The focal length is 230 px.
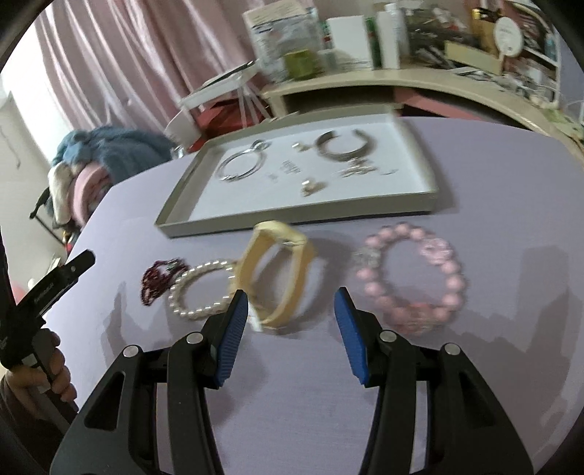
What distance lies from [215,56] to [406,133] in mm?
942

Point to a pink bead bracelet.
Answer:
(412, 278)

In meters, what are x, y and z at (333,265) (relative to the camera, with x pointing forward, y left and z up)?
(0.171, -0.033, -0.022)

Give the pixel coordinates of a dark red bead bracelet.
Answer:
(157, 280)

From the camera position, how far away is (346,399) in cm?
11.1

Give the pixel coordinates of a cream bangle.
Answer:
(277,270)

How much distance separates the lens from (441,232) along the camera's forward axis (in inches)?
6.20

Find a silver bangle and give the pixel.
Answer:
(239, 165)

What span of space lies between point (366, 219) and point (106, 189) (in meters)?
1.08

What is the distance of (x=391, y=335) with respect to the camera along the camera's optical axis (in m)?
0.08

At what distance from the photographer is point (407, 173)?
20.5cm

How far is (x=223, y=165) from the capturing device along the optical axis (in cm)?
31.8

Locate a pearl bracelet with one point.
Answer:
(201, 291)

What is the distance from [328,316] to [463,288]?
10.3cm

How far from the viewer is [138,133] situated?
907mm

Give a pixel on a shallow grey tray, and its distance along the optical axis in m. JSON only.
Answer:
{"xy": [172, 215], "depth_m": 0.258}

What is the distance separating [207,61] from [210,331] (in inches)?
43.47

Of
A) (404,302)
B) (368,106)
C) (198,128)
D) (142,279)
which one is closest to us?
(404,302)

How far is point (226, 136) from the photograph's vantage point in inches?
13.18

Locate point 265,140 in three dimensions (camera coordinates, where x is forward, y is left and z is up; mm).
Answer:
(327, 40, 151)

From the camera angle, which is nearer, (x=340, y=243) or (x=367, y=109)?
(x=340, y=243)

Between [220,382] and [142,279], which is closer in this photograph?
[220,382]

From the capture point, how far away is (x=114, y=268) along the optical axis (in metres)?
0.26
